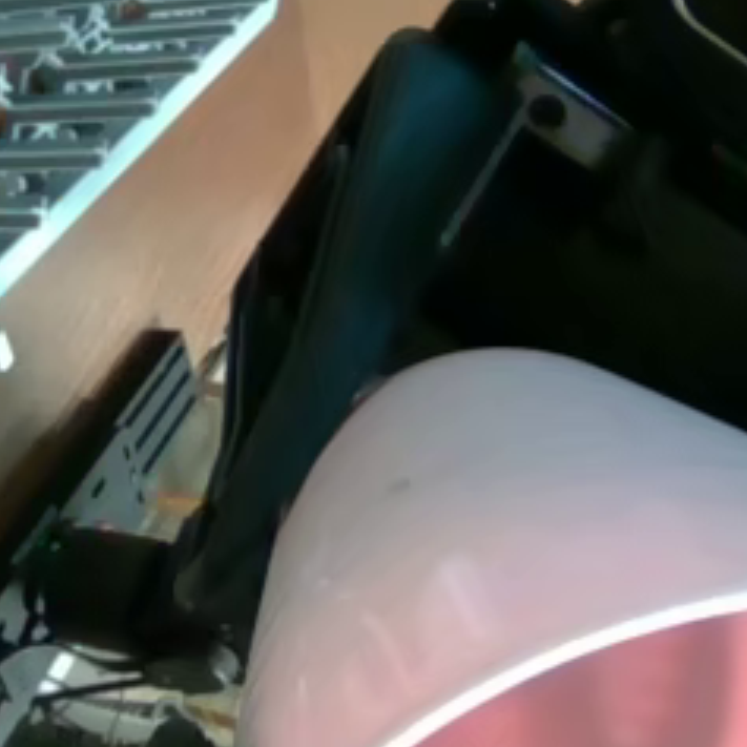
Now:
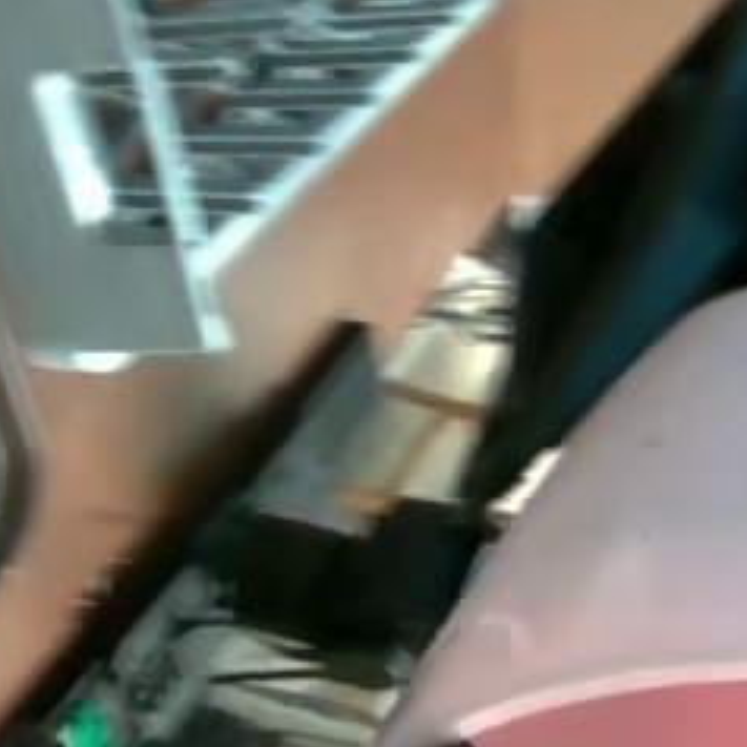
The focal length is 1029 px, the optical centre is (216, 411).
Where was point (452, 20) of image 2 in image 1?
[235, 30]
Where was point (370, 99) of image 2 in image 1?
[156, 109]
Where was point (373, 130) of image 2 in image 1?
[163, 141]
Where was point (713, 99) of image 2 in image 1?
moved
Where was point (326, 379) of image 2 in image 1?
[142, 389]
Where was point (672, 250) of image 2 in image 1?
moved
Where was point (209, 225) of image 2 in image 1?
out of view
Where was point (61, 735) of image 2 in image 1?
out of view
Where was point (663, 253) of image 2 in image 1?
moved
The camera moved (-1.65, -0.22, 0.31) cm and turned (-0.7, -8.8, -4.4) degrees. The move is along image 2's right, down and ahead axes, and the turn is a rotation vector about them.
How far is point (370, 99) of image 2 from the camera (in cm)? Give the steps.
Same point in image 1: (156, 109)
Lens distortion: small
Corrected for the turn = (156, 109) rotated by (0.7, 8.8, 4.4) degrees = (338, 96)
Shift in x = 338 − 370 = -32 px
Pixels from centre = 338 − 216 = 122 px
Depth = (focal length × move right − pixels from centre × move ahead) / shift = (1029 × (-1.65) − 122 × 0.31) / (-32) = (-1697.85 − 37.82) / (-32) = -1735.67 / (-32) = 54.2 cm
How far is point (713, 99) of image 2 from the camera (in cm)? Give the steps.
Same point in image 1: it moved, so can't triangulate
Estimated depth ≈ 12.5 cm
